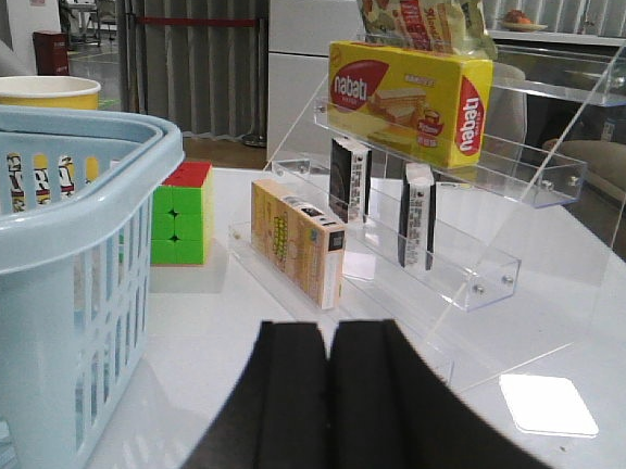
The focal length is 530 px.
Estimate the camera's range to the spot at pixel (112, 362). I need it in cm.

Roughly 34.3 centimeters from the viewpoint.

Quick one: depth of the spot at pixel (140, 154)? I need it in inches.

Close to 12.3 inches.

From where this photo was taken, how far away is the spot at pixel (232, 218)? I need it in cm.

The spot at pixel (232, 218) sits about 70.9 centimeters away.

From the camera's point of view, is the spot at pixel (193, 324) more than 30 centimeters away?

Yes.

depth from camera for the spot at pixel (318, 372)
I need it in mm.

Approximately 96 millimeters.

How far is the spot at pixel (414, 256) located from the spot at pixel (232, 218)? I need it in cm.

Estimated: 34.0 centimeters.

